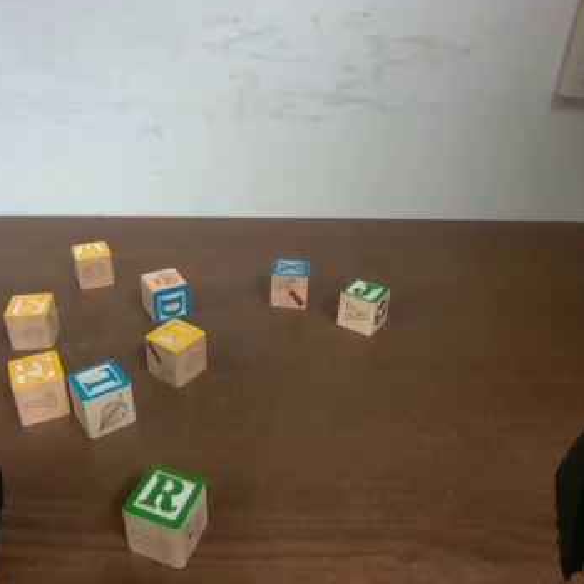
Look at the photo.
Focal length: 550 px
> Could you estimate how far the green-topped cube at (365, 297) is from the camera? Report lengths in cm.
About 42.1 centimetres.
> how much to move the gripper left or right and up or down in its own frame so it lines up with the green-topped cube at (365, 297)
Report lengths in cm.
8.6 centimetres right, 11.5 centimetres down.
